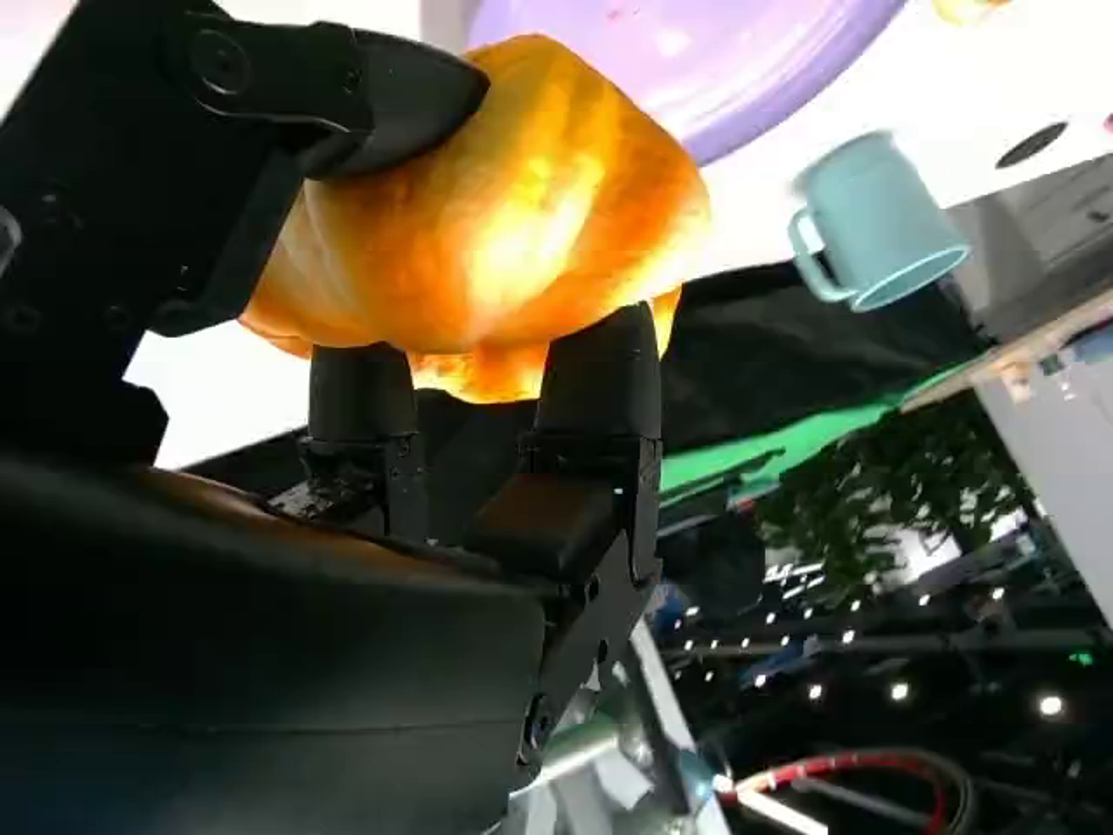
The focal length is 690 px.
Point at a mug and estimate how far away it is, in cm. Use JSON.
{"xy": [872, 225], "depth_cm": 42.7}
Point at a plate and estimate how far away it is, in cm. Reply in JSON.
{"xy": [694, 63], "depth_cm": 29.4}
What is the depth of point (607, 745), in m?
1.267
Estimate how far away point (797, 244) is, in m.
0.447
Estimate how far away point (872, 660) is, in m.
5.375
